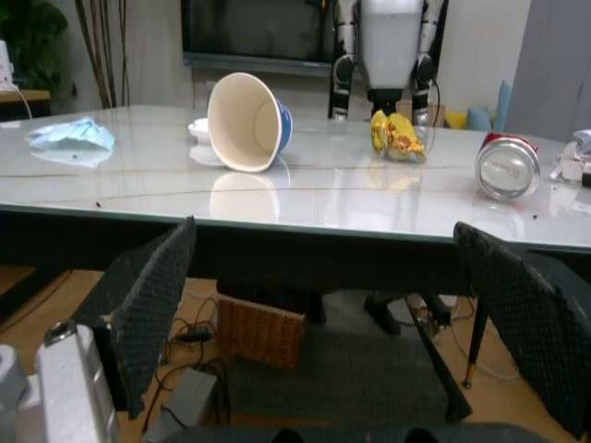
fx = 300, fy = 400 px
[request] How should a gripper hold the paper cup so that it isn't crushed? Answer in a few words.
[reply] Gently, with a light grip
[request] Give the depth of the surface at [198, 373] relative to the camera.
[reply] Somewhere near 111.5 cm.
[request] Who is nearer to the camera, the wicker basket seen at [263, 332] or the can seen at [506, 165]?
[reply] The can, by the look of it.
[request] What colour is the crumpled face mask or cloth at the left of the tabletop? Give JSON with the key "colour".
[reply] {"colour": "light blue"}
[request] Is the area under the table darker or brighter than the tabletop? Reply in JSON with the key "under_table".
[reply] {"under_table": "darker"}
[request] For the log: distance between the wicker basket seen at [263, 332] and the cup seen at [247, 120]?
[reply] approx 78.5 cm
